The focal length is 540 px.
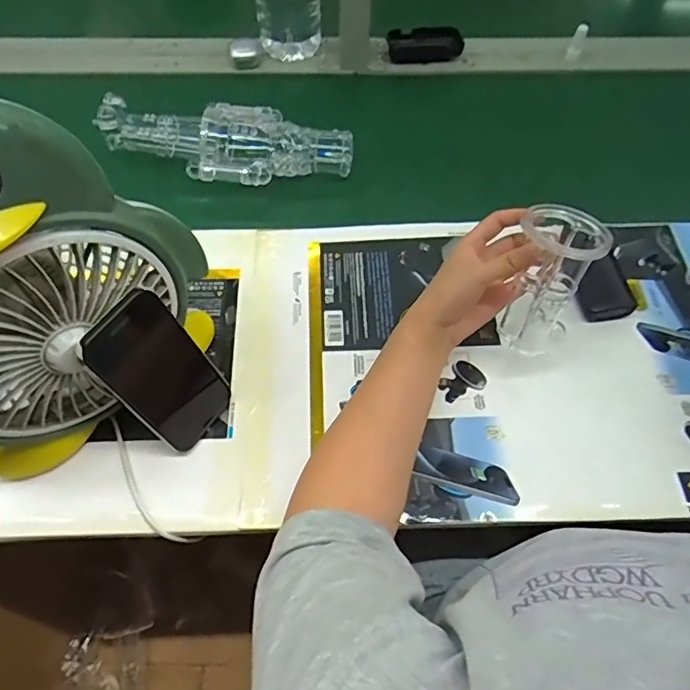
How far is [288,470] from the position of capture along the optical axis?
48.9cm

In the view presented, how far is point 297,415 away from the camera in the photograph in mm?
516

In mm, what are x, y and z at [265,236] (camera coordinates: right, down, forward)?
(-91, -125, 622)

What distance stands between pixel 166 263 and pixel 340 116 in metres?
0.54

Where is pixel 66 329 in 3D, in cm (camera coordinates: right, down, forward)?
(-20.4, -1.2, 39.6)

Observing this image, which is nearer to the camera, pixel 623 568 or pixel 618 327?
pixel 623 568

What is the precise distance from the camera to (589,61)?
796mm

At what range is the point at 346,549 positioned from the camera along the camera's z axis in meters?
0.37

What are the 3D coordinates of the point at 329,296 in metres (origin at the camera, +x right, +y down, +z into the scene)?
(-0.017, -0.053, 0.585)

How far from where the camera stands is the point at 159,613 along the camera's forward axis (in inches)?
30.88

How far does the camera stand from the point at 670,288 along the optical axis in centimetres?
57.7

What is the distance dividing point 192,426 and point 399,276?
0.880 ft

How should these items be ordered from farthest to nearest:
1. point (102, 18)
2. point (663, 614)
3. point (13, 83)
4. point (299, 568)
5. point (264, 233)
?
1. point (102, 18)
2. point (13, 83)
3. point (264, 233)
4. point (299, 568)
5. point (663, 614)

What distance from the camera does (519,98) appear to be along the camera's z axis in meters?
0.80

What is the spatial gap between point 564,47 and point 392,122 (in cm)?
26.3

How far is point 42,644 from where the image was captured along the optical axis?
26.37 inches

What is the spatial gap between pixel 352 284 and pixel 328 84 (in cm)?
38.9

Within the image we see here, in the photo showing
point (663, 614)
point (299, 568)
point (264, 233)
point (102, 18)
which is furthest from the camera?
point (102, 18)

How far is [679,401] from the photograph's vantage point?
0.52 meters

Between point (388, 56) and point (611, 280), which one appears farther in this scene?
point (388, 56)

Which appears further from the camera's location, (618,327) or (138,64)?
(138,64)

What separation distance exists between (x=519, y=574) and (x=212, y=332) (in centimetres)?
36.4

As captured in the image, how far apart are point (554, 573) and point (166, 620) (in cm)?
67.4
